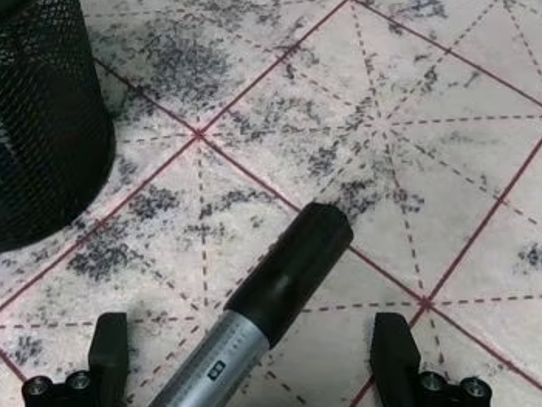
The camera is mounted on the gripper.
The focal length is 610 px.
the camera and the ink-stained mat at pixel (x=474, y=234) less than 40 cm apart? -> yes
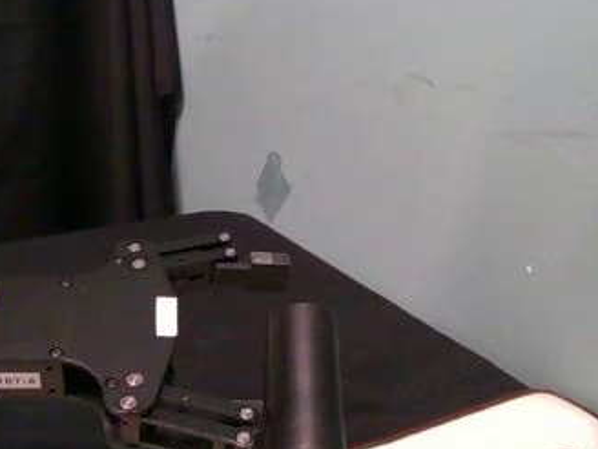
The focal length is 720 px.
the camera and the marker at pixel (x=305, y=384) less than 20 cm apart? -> yes
